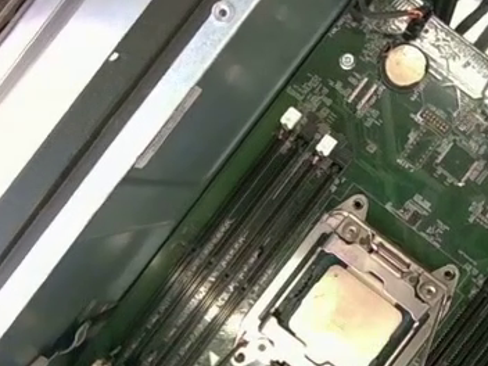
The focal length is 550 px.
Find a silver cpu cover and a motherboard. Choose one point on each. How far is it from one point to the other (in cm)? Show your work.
Silver cpu cover: at (348, 305), depth ≈ 25.8 cm
Motherboard: at (411, 225), depth ≈ 26.6 cm
Difference in the image plane ≈ 4.8 cm
Depth difference = 26.6 - 25.8 = 0.8 cm
Straight-line distance = sqrt(difference in the image plane^2 + depth difference^2) = sqrt(4.8^2 + 0.8^2) = 4.9 cm
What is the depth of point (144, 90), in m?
0.12
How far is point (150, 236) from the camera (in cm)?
24.1
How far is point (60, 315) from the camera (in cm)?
20.7
